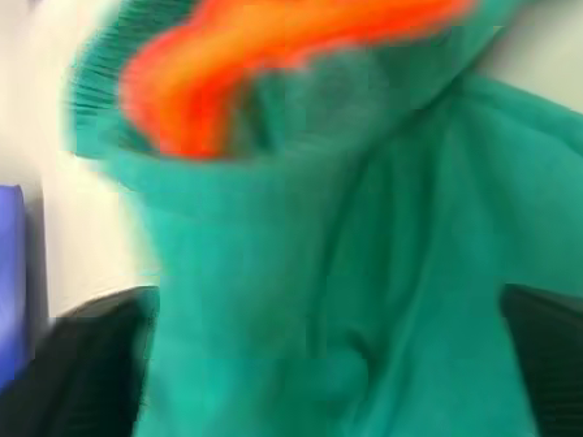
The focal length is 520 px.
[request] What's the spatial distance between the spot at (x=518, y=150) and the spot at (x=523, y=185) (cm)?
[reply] 0.9
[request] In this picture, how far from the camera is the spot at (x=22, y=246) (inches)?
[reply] 15.5
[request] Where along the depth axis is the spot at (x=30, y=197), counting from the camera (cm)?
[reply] 44.3
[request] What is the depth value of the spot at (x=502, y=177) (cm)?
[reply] 13.4
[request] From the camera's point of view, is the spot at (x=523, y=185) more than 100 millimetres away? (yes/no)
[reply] yes
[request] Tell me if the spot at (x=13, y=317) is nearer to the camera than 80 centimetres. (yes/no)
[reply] yes
